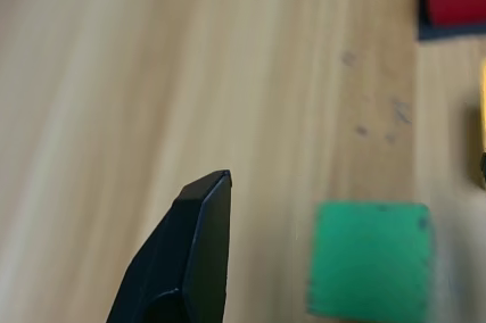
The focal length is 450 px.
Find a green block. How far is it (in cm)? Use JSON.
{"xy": [373, 262], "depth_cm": 15.0}
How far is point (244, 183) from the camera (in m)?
0.22
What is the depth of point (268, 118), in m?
0.23
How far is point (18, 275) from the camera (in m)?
0.24
